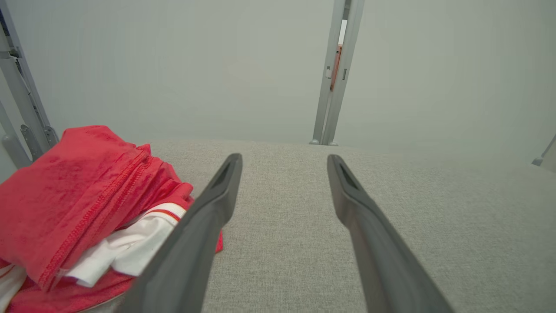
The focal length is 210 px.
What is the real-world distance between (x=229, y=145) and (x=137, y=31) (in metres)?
0.509

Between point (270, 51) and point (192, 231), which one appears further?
point (270, 51)

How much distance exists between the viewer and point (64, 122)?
0.759 m

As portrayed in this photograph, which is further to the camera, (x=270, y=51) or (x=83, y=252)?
(x=270, y=51)

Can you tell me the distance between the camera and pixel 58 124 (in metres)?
0.763

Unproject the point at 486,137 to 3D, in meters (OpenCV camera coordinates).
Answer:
(0.820, -0.047, 0.806)

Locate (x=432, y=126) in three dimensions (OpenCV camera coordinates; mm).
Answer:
(579, -87, 782)

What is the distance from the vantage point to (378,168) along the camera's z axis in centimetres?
40.2

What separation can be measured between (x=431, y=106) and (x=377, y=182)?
585 mm

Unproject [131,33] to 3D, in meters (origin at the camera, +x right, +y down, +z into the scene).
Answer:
(-0.445, -0.354, 0.631)

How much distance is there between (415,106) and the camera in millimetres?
746

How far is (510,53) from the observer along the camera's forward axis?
2.163 ft

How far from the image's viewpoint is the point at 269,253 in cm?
22.9

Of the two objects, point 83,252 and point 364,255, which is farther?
point 83,252

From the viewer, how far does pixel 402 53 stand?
0.665 m

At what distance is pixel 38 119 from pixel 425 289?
1126 mm

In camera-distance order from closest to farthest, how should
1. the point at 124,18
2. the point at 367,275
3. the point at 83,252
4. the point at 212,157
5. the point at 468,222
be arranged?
the point at 367,275 < the point at 83,252 < the point at 468,222 < the point at 212,157 < the point at 124,18

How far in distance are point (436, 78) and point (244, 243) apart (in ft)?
2.664

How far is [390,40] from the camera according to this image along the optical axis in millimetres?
647

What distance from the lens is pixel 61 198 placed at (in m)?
0.167

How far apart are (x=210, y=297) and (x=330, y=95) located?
0.681 metres

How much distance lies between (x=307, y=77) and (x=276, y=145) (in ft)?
1.131

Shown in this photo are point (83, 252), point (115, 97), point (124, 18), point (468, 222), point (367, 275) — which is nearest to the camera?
point (367, 275)
